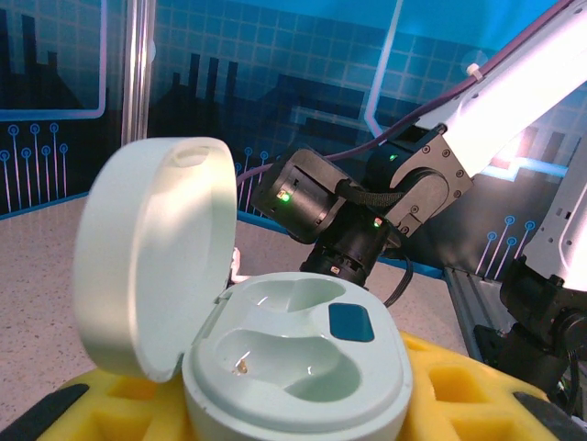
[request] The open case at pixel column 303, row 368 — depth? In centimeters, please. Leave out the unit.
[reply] 6.2
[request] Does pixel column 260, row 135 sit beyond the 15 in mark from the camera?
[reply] yes
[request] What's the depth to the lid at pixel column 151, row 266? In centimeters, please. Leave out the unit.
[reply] 6.2
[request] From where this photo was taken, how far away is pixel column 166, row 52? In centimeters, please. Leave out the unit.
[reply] 75.1
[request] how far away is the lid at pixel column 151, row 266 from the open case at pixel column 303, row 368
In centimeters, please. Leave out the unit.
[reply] 3.2
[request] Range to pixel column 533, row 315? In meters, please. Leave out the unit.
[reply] 0.370
